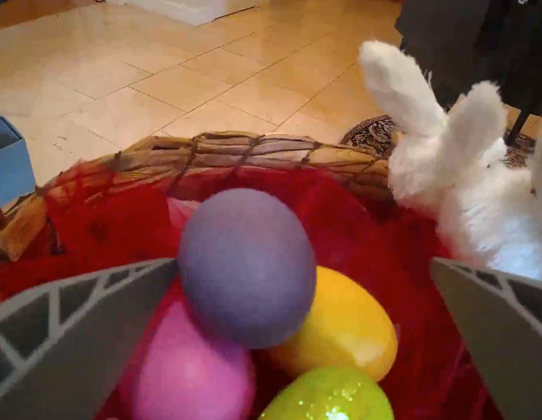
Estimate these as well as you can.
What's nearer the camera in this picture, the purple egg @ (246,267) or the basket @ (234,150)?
The purple egg is closer to the camera.
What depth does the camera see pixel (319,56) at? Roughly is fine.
I'd say 2.7 m.
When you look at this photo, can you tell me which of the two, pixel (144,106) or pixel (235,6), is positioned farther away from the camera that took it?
Pixel (235,6) lies farther out.
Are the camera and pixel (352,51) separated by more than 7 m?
Nope
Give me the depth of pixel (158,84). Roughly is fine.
Somewhere near 2.1 m.
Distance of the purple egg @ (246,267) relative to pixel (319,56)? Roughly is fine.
~2.8 m
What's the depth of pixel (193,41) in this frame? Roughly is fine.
Roughly 2.6 m from the viewpoint.
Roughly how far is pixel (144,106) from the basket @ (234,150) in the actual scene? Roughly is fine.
That's roughly 1.9 m.
